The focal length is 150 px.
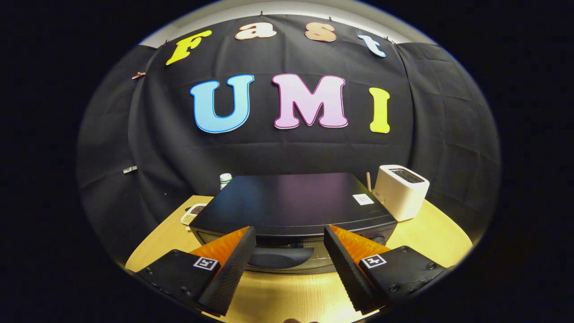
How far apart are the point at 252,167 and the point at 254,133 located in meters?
0.186

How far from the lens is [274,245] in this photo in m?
0.166

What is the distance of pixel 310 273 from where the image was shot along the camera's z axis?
0.227 m

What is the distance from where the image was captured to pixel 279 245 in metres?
0.166

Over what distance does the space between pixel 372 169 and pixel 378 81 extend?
622 mm

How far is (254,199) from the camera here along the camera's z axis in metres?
0.253

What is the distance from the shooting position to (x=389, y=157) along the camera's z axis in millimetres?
767

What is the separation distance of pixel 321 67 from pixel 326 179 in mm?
663

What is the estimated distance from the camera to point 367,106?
658mm

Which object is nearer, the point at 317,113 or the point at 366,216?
the point at 366,216

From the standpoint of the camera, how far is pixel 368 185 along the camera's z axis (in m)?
0.473

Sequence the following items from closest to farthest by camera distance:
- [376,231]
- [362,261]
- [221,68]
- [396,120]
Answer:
[362,261], [376,231], [221,68], [396,120]

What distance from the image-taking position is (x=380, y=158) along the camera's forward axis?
2.489ft

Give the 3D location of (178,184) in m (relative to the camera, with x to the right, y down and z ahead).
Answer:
(-0.619, 0.106, 0.631)

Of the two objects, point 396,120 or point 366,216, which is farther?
point 396,120

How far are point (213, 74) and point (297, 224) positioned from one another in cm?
81.8

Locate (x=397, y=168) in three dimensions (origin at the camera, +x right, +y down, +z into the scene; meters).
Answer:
(0.411, 0.003, 0.456)

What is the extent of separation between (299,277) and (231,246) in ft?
0.800

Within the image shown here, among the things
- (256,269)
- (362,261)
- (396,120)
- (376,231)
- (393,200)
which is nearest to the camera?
(362,261)

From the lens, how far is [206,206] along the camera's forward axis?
0.734ft

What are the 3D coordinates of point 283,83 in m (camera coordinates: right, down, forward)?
(-0.036, -0.451, 0.581)

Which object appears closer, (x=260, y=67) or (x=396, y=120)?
(x=260, y=67)

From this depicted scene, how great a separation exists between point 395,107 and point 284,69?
71.1 centimetres
